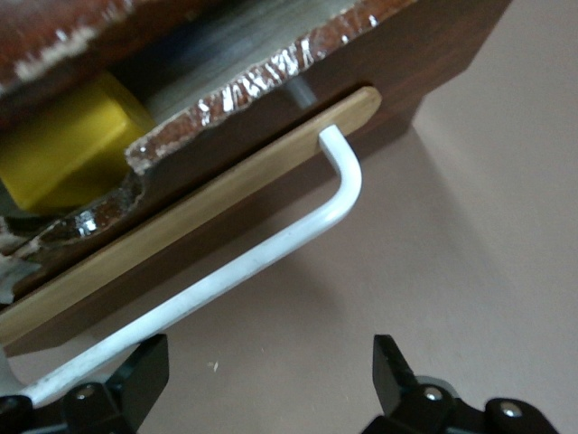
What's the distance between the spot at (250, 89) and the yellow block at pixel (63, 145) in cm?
5.9 cm.
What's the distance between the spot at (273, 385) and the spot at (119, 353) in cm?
15.4 cm.
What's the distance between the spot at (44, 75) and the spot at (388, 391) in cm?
14.2 cm.
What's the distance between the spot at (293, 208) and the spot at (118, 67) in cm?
15.8 cm.
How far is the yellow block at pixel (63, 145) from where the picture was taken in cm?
10.5 cm.
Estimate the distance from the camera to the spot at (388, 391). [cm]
12.5 cm.
